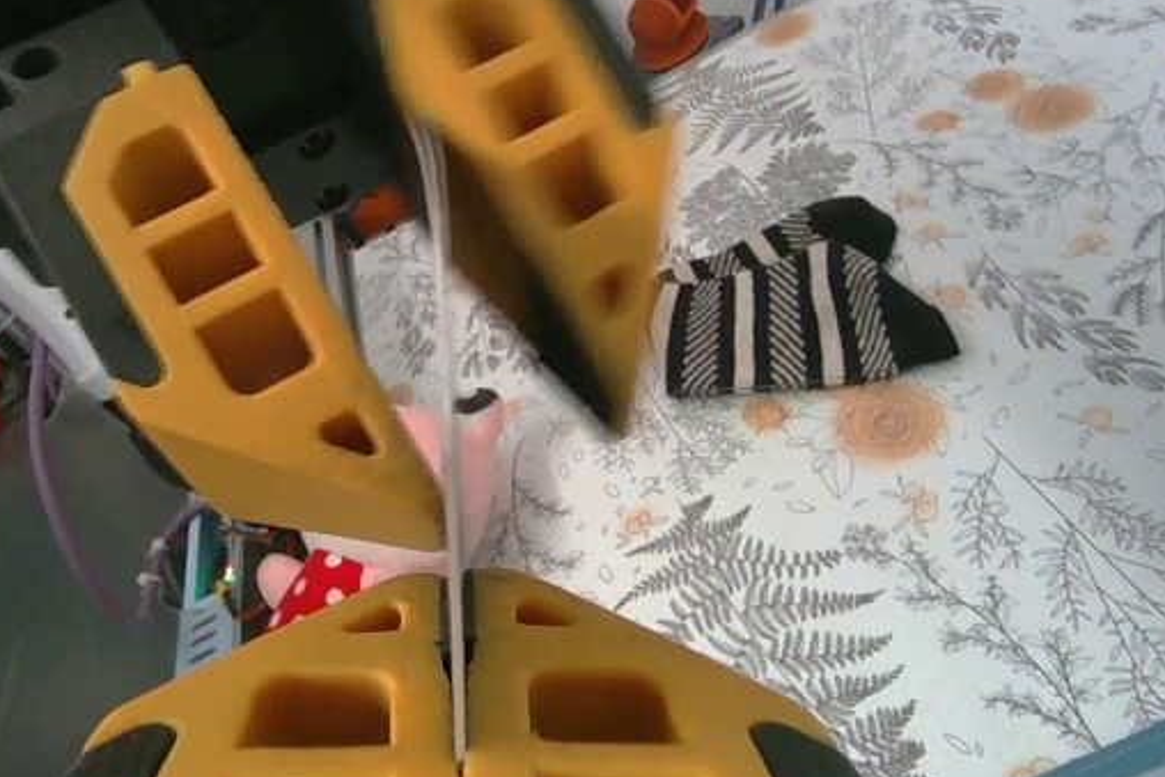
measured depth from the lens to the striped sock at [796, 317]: 458 mm
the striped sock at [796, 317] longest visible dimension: 124 mm
